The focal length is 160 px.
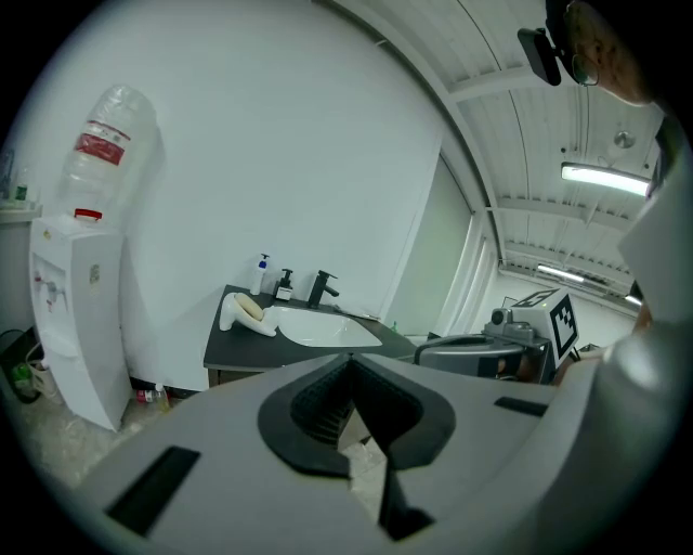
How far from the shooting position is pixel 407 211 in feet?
3.60

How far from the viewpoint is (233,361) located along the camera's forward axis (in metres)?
0.26

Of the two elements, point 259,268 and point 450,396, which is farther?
point 259,268

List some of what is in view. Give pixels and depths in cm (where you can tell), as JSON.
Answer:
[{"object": "strip light", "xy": [613, 179]}, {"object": "upturned bottle", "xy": [102, 151]}, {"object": "plain white wall", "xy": [271, 142], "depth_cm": 55.6}, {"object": "white water dispenser", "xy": [75, 315]}, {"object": "ribbed ceiling", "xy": [541, 142]}]

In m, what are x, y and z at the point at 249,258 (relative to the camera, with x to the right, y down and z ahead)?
(-0.419, -0.070, 0.638)

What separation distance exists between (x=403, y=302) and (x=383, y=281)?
1.969 ft

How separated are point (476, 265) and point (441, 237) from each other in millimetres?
2036

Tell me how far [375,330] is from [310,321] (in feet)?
1.09

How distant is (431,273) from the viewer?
180.8cm

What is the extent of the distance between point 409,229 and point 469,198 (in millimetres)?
1937

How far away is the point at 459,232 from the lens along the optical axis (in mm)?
2114

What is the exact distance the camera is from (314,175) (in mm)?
699

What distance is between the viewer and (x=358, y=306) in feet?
3.40

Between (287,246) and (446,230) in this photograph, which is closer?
(287,246)

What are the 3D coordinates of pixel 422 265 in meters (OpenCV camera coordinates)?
(0.800, -0.104, 1.642)

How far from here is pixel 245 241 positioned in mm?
612

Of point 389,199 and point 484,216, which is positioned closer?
point 389,199

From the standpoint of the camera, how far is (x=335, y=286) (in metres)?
0.91
